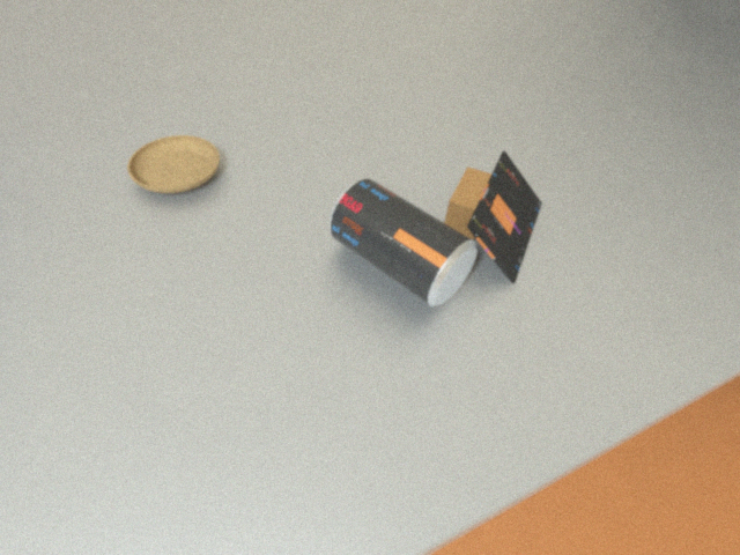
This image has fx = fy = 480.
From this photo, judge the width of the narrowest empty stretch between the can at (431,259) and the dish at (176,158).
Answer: 159 mm
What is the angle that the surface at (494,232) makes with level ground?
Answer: 42 deg
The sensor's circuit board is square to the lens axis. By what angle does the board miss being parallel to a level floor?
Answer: 40 deg
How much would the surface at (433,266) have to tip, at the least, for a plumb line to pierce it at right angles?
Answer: 45 deg
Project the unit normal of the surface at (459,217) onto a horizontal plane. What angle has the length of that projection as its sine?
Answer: 90 deg
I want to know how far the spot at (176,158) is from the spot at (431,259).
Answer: 334 mm
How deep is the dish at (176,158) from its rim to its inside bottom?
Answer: 12 mm
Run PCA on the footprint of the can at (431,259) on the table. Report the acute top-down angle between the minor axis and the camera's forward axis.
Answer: 42 deg
